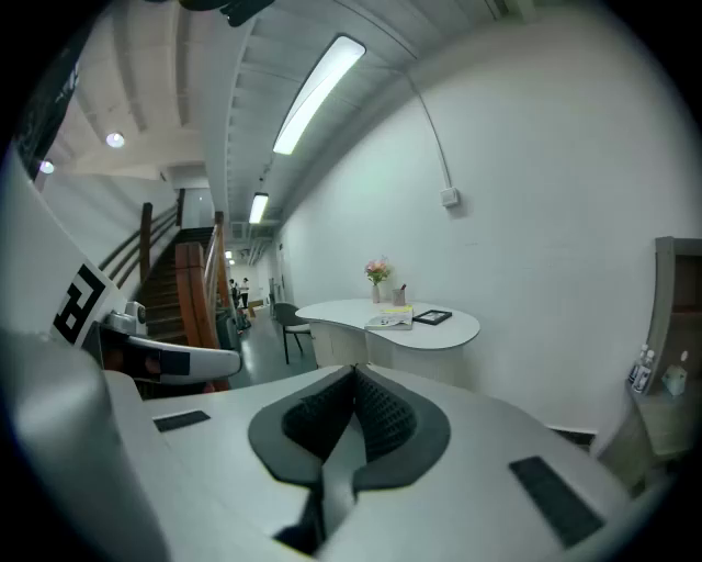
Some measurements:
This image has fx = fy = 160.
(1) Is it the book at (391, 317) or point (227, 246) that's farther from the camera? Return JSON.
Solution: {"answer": "point (227, 246)"}
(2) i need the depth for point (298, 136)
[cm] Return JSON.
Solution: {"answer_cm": 117.3}
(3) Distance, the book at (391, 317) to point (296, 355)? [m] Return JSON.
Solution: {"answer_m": 1.902}
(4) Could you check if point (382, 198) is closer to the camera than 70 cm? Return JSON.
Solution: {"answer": false}
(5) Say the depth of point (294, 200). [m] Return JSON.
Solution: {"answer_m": 2.760}
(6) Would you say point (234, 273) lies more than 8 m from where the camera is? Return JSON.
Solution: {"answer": false}
